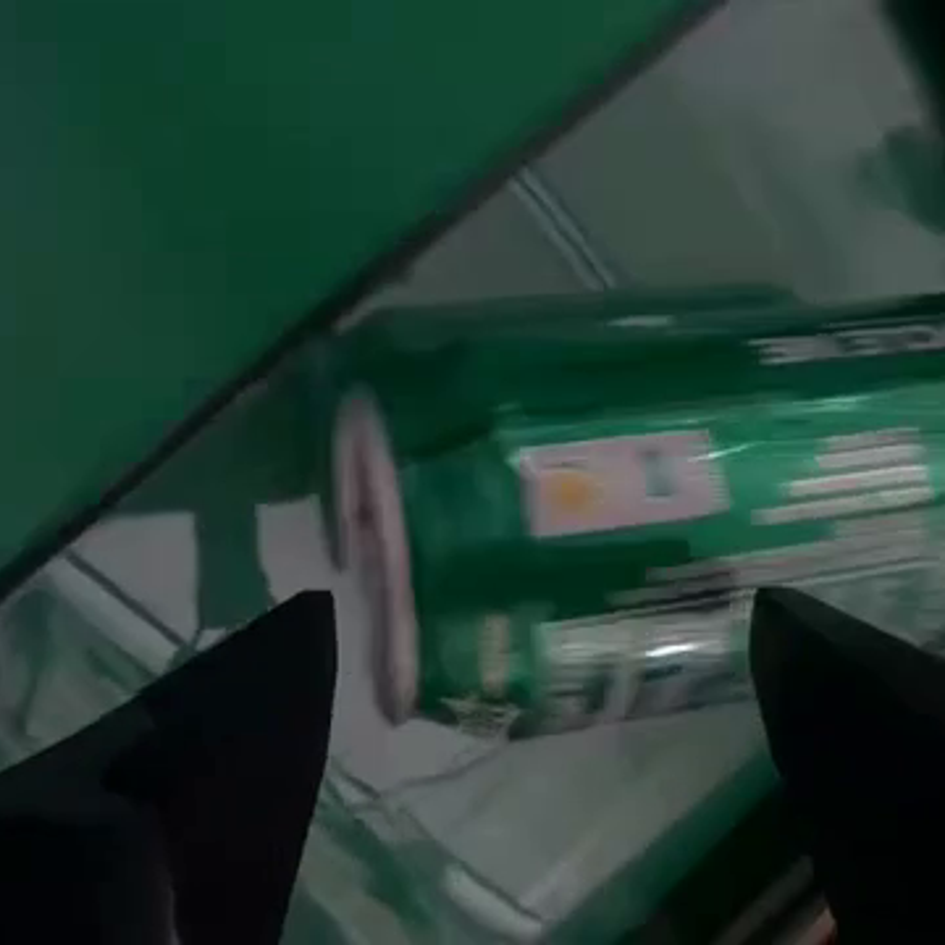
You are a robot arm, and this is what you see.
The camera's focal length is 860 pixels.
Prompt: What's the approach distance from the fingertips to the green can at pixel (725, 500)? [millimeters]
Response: 6 mm

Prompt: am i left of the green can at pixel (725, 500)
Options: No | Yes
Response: Yes

